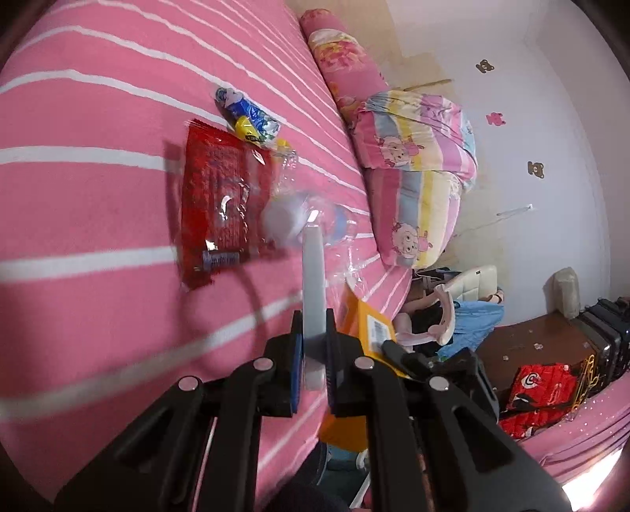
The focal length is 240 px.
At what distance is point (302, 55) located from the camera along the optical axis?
573 mm

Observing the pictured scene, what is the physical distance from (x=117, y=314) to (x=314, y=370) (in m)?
0.11

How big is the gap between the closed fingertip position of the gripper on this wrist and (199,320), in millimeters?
86

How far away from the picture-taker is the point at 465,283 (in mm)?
1197

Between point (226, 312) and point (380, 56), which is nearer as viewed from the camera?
point (226, 312)

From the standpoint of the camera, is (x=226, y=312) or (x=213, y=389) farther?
(x=226, y=312)

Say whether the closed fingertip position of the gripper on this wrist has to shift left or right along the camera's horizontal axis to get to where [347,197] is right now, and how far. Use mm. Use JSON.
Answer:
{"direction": "right", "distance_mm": 80}

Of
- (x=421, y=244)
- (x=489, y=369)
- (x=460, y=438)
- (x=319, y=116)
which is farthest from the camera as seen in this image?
(x=489, y=369)

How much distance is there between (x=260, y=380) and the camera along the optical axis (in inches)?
2.80

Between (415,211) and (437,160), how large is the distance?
17.2cm

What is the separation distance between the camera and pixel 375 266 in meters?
0.65

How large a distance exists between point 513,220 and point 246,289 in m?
2.06

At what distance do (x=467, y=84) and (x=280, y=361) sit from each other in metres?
2.40

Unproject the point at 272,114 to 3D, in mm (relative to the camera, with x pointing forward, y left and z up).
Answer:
(319, 62, 216)

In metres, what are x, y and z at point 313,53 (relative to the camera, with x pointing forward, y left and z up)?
(0.690, 0.000, 0.782)

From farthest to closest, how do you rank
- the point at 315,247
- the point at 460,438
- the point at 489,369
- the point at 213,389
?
the point at 489,369
the point at 315,247
the point at 213,389
the point at 460,438

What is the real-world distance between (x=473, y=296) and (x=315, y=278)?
58.11 inches

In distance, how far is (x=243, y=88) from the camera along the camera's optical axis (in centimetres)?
26.0

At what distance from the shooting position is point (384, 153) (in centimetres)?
65.8

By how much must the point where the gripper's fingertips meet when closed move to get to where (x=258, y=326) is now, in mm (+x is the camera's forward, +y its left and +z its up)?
(80, 50, -28)

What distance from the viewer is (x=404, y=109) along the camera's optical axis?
595 millimetres

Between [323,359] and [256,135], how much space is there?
8.92 inches

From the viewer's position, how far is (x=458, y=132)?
602 millimetres

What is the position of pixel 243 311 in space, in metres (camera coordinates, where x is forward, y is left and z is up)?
(0.199, 0.060, -0.046)

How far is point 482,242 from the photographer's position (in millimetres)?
1563

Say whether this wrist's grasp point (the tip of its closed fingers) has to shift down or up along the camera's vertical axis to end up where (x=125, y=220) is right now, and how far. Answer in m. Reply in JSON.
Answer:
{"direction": "up", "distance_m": 0.057}

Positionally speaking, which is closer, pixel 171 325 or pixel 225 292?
pixel 171 325
